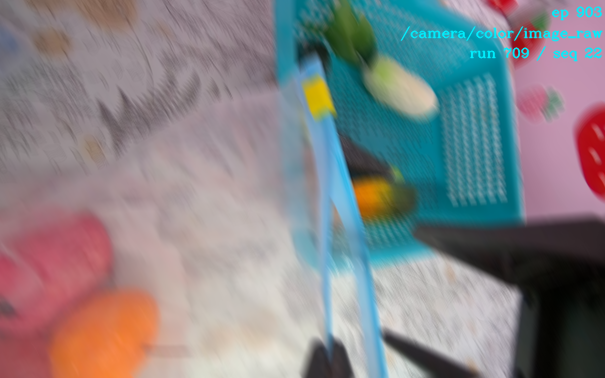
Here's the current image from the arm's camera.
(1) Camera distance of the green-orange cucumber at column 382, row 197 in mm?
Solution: Around 327 mm.
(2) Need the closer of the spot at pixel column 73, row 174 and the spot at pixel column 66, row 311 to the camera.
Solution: The spot at pixel column 66, row 311.
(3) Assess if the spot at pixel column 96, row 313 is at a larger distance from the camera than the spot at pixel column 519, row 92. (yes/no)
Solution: No.
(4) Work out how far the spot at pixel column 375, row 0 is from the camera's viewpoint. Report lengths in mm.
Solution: Around 294 mm.
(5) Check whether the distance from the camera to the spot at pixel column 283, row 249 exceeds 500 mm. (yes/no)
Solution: No.
